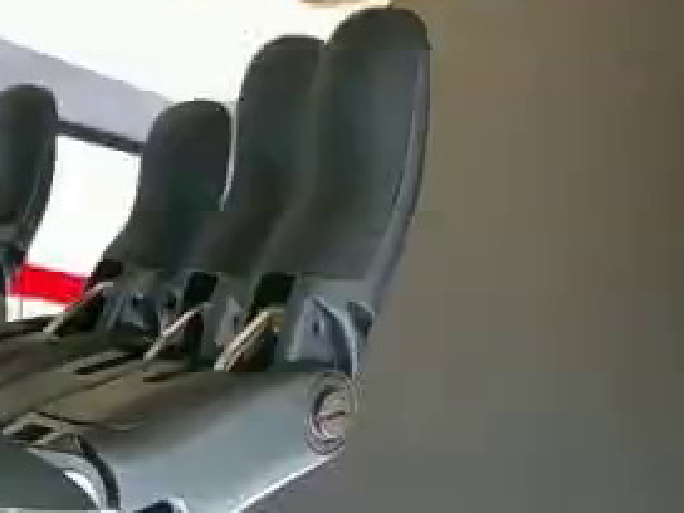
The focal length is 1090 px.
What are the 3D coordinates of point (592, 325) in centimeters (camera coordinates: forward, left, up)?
(21.8, -4.8, -1.3)

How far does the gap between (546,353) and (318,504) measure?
0.057 metres

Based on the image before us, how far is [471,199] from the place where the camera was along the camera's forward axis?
9.62 inches

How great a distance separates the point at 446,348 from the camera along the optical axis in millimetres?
233

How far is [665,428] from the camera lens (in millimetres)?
203

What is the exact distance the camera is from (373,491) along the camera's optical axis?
0.228 metres

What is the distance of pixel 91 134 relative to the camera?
2811mm

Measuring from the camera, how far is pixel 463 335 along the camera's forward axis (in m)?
0.232

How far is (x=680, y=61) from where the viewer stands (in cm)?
23.0

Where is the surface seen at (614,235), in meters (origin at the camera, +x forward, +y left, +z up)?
(0.223, -0.054, 0.005)

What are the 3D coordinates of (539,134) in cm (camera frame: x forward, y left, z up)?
(24.2, -4.3, 2.7)

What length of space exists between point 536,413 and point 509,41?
9.0 centimetres

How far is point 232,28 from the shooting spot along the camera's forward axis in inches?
24.29

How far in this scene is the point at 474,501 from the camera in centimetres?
21.7
